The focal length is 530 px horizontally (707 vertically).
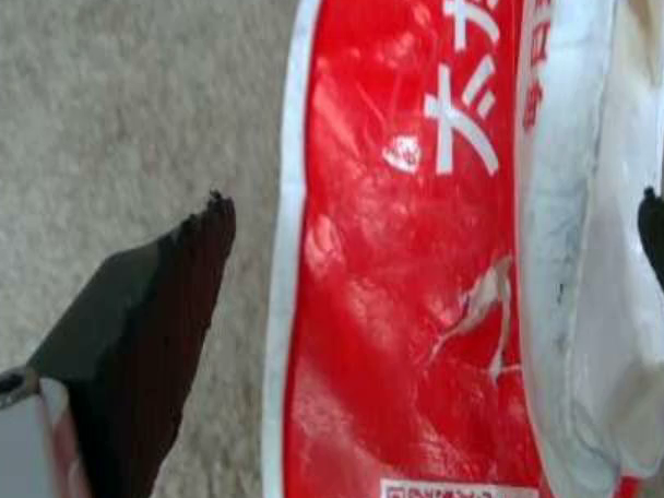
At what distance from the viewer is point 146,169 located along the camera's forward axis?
0.563 ft

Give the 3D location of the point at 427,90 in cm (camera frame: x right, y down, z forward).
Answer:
(2.4, -2.9, 12.7)

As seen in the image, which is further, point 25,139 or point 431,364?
point 25,139

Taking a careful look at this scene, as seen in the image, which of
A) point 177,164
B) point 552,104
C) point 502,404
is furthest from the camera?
point 177,164

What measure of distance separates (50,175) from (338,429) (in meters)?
0.117

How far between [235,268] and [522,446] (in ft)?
0.293

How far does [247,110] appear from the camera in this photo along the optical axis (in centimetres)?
16.4

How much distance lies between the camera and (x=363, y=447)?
12.3 cm

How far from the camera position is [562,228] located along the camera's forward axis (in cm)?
8.0

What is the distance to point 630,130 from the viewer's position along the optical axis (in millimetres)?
115

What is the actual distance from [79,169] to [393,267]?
110 mm

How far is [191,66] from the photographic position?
0.170m

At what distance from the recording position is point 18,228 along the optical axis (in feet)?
0.598

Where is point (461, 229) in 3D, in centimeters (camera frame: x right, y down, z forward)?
(3.1, -0.3, 12.2)

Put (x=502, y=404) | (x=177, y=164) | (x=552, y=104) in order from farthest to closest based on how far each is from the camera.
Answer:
(x=177, y=164)
(x=502, y=404)
(x=552, y=104)

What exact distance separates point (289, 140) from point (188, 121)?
4.8 cm

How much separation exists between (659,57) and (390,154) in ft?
0.219

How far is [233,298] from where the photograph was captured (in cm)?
16.1

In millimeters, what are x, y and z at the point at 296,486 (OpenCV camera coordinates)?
(-8, 42, 128)

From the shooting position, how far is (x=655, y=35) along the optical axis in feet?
0.377

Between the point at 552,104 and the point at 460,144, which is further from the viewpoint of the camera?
the point at 460,144

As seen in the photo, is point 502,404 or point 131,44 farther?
point 131,44

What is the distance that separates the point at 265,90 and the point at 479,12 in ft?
0.222
